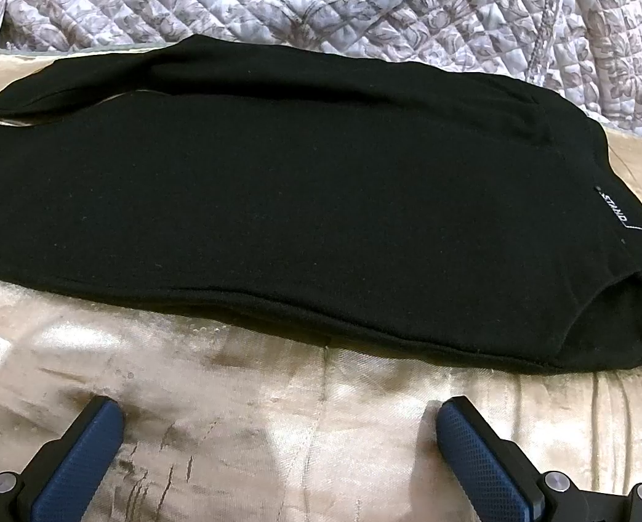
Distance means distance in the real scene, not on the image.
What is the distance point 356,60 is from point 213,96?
131 millimetres

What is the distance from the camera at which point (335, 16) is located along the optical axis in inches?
14.51

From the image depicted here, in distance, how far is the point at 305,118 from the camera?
23.1 cm

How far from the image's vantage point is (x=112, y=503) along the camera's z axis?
0.246 feet

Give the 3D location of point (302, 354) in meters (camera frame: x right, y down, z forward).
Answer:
(-0.006, 0.030, 0.118)

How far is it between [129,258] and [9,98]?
0.313 m

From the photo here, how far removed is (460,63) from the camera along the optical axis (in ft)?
1.346

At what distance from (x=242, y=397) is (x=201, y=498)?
33mm

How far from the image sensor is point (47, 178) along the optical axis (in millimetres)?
173

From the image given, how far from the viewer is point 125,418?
0.094 m

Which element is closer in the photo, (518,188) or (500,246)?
(500,246)

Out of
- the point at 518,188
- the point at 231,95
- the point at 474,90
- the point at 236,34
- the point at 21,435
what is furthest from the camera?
the point at 236,34

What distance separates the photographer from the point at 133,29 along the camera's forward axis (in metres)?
0.380

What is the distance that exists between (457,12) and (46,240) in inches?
18.47

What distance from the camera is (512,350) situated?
4.54 inches

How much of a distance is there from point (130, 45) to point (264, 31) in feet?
0.566

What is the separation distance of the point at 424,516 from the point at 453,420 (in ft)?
0.094

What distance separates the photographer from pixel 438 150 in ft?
0.702

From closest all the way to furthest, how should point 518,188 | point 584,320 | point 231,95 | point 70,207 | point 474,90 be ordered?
point 584,320 → point 70,207 → point 518,188 → point 231,95 → point 474,90

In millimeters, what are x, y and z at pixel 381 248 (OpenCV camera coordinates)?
(24, -5, 149)

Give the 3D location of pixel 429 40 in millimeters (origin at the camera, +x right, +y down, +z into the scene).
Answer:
(140, -270, 396)

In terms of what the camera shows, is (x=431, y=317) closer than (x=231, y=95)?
Yes

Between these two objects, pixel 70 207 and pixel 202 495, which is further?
pixel 70 207
